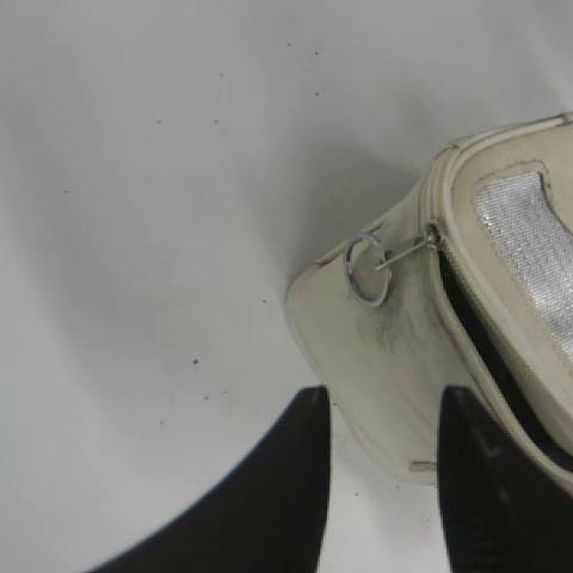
Query: tool tip to the zipper seen at (435,238), in tool frame
Measure in mm. Answer in JSON. Count left and down and forward as positive.
Result: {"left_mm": -18, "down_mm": -12, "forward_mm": 95}
